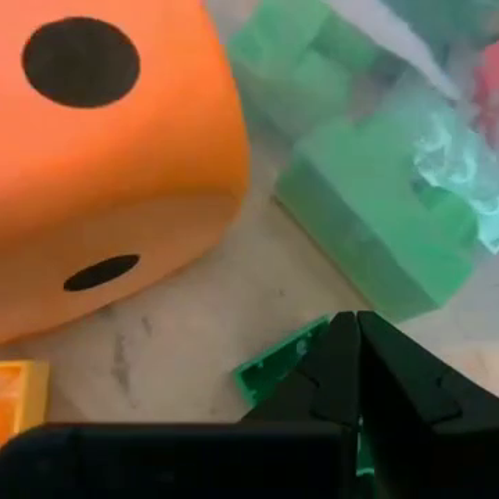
- Need to know how long the green plastic block at pixel (392,226) is before moving on. In cm, please.
- 6 cm.
- Tell me the width of the green plastic block at pixel (392,226) in the real world. In cm, please.
- 4 cm.
- how far away is the green plastic block at pixel (392,226) from the camera in this shot
In cm, please.
- 14 cm.
- What's the as-the-crow-flies distance from the orange dotted die at pixel (56,161) to the green plastic block at pixel (392,226) in cm?
- 9 cm.
